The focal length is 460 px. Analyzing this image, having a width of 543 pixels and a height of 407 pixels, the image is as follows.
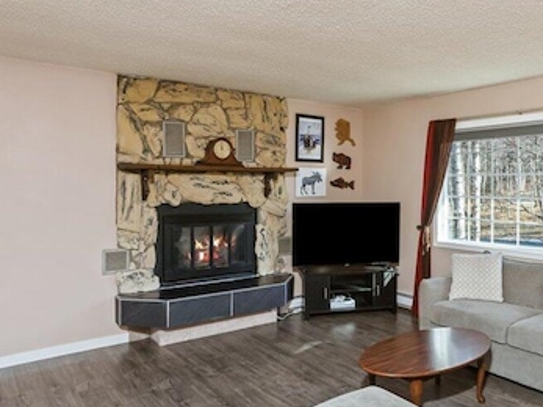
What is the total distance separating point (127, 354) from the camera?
4.32 m

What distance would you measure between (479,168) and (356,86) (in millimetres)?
1632

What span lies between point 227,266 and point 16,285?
186cm

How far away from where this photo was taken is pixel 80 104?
14.2 feet

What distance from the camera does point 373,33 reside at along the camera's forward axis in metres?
2.92

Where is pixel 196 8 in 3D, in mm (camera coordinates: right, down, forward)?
(-417, -1117, 2649)

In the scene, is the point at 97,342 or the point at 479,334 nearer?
the point at 479,334

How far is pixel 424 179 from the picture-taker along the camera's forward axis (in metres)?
5.07

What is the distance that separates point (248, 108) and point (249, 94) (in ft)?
0.53

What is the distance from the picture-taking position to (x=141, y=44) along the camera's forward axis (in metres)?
3.44

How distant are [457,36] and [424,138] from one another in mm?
2335

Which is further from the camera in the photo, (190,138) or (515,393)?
(190,138)

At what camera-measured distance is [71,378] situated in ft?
12.7

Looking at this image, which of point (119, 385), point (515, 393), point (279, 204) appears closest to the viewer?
point (515, 393)

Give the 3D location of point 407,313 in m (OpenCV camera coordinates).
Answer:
(1.57, 1.25, 5.21)

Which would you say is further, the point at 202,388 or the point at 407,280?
the point at 407,280

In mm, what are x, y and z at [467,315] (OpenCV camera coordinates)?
(1563, 889, 3572)

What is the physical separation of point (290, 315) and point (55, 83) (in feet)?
10.7

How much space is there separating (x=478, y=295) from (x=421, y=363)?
4.68 feet

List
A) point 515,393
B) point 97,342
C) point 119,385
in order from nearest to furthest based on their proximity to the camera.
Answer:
point 515,393
point 119,385
point 97,342

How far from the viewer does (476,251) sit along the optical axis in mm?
4645

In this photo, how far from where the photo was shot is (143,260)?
184 inches

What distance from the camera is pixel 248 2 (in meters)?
2.51
